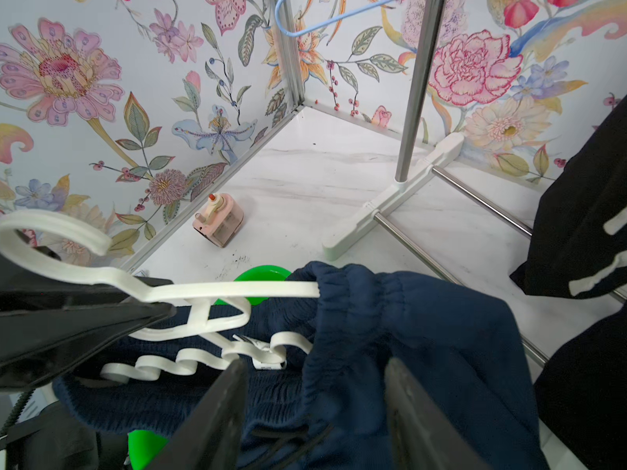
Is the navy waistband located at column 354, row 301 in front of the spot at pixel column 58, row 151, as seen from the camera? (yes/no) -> Yes.
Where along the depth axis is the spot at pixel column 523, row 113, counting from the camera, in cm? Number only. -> 48.4
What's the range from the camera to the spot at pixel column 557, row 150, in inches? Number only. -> 19.4
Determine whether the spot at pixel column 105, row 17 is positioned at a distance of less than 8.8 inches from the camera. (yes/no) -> No.
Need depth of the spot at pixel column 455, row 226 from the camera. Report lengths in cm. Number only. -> 49.8
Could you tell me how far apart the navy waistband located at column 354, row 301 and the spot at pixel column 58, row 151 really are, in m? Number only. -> 0.561
